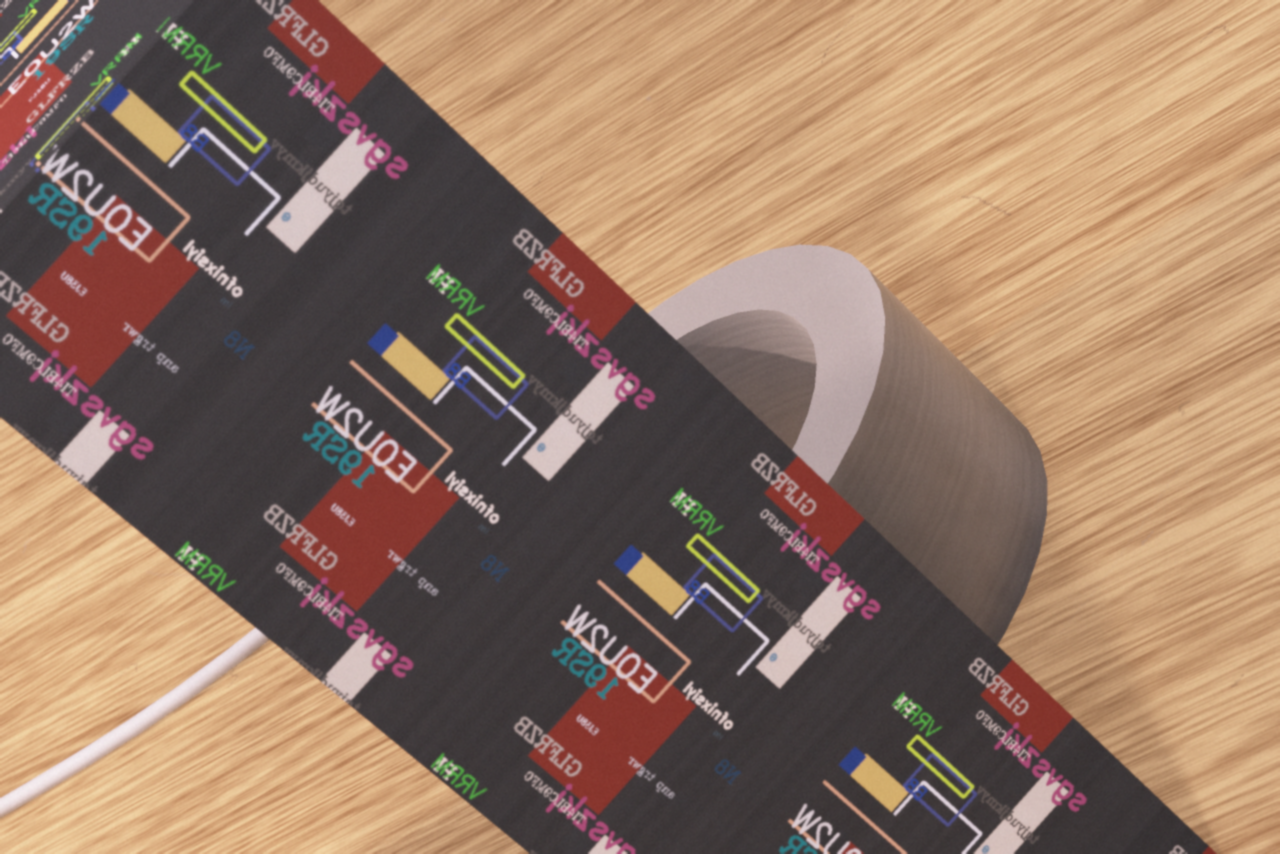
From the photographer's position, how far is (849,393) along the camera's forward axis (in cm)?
61.0

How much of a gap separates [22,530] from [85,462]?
538 mm

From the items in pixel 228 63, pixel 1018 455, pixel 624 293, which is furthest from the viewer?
pixel 1018 455

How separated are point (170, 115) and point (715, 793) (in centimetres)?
13.1

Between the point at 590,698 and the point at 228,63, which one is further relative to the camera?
the point at 590,698

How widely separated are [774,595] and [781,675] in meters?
0.013

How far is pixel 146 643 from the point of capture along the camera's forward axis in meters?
0.873

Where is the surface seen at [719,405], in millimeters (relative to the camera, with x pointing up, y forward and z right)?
(3, 484, 11)

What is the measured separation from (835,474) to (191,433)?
167mm

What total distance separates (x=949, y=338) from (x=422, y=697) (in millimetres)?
241

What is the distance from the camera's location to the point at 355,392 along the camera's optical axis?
464 mm

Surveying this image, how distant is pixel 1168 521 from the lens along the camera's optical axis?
60.5 centimetres

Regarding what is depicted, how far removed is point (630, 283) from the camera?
81.3cm

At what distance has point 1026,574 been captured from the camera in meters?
0.623

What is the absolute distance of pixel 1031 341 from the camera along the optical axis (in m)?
0.674

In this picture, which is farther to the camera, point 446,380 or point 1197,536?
point 1197,536

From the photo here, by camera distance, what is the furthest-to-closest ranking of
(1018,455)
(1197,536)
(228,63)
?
(1018,455), (1197,536), (228,63)

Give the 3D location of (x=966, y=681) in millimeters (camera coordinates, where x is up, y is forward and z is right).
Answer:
(-38, 511, 48)

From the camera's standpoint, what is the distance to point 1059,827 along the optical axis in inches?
20.65

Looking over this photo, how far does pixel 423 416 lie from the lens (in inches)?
18.46

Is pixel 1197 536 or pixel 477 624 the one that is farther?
pixel 1197 536

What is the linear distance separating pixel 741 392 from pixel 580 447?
0.200m

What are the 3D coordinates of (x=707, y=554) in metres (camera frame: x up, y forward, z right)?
(-0.018, 0.490, 0.010)
